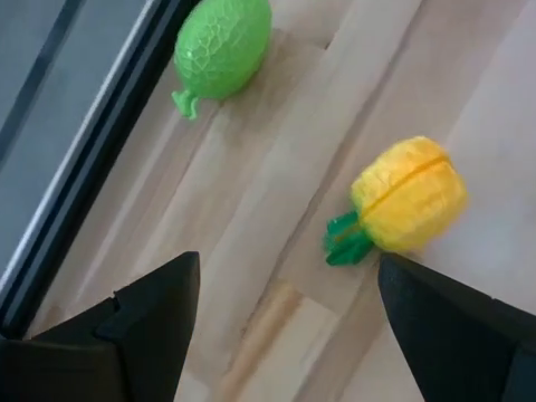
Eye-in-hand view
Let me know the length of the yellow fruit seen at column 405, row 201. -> Approx. 7.8 centimetres.
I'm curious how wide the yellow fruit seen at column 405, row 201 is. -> Approx. 4.6 centimetres.
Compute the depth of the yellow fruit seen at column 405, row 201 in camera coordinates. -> Approx. 16.5 centimetres.
